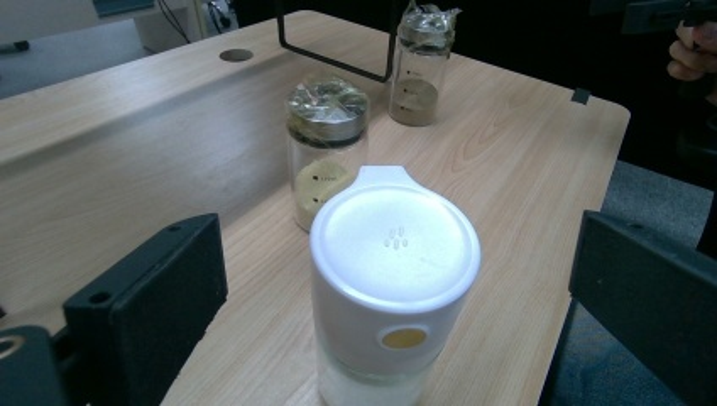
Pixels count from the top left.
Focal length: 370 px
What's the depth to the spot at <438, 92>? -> About 48.7 centimetres.
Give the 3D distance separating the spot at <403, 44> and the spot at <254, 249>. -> About 31.4 centimetres.
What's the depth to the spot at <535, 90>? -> About 62.4 centimetres.
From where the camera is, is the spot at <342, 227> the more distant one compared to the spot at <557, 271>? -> No.
